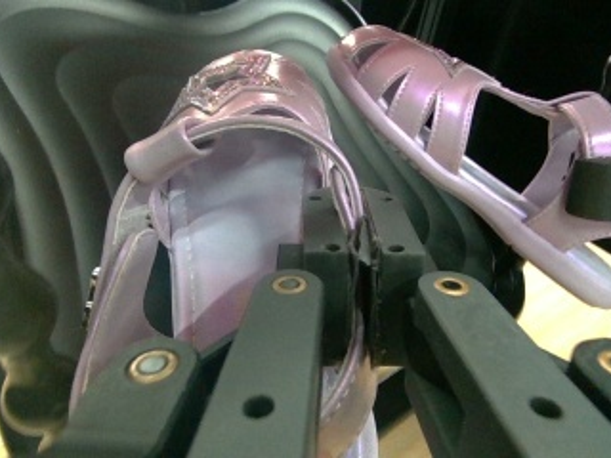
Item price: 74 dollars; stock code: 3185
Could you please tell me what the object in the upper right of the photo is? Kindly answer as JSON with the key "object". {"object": "sandal"}
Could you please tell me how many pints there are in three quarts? There are six pints in three quarts.
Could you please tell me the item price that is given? The item price given is 74 dollars.
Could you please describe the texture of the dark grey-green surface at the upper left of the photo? It has wavy, layered ridges that curve across it.
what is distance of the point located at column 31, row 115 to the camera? Approx. 19.7 cm
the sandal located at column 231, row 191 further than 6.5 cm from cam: Yes
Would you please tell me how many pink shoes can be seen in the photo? There are two pink shoes in the photo.
